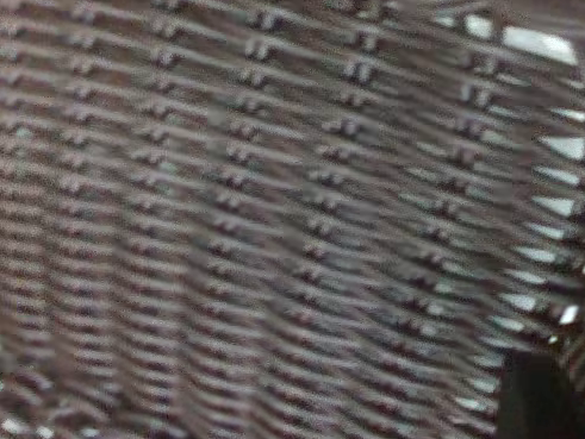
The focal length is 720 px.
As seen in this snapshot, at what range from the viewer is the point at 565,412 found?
10.0cm

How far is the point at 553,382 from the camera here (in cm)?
10.9

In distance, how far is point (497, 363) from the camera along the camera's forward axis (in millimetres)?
163

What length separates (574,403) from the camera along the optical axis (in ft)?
0.339
